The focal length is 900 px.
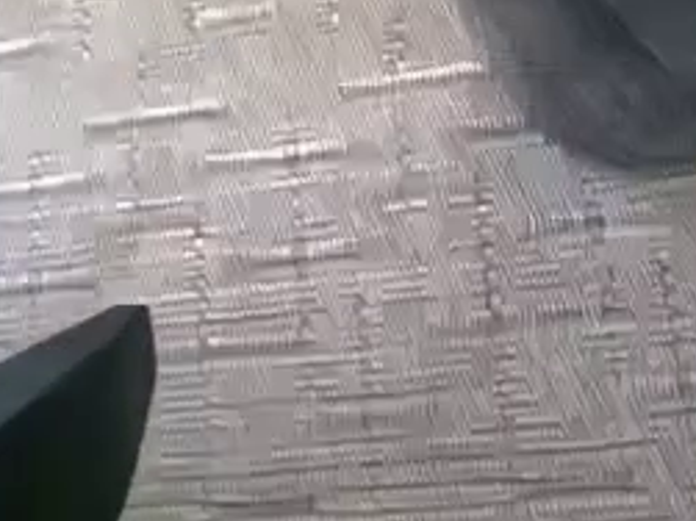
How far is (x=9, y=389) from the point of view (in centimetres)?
8.3

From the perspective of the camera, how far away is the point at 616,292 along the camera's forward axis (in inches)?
6.15

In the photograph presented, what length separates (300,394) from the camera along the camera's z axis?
167 millimetres

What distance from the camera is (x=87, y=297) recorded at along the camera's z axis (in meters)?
0.182

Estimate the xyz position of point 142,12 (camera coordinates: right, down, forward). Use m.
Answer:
(-0.044, -0.054, 0.194)

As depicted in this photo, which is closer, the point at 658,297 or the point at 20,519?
the point at 20,519

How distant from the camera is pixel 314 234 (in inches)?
6.83

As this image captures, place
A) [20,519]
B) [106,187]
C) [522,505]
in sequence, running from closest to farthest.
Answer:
[20,519], [522,505], [106,187]

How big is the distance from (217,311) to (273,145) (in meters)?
0.034

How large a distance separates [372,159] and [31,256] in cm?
7.2

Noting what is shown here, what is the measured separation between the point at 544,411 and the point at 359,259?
0.043m

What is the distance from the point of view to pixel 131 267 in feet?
0.593

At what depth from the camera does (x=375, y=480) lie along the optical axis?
0.525ft

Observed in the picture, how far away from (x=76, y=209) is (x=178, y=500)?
2.43 inches

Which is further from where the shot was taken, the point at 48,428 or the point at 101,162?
the point at 101,162

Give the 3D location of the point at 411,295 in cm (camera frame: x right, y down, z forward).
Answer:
(1.2, 0.6, 16.6)

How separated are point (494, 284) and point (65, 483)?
0.093 m

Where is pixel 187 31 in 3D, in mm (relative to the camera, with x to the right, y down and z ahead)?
(-34, -49, 190)

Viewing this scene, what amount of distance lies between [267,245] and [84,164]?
0.045 m

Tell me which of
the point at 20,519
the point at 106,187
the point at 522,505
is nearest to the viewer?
the point at 20,519

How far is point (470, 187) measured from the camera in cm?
16.8

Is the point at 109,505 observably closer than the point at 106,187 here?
Yes

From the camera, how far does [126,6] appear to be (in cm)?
19.5
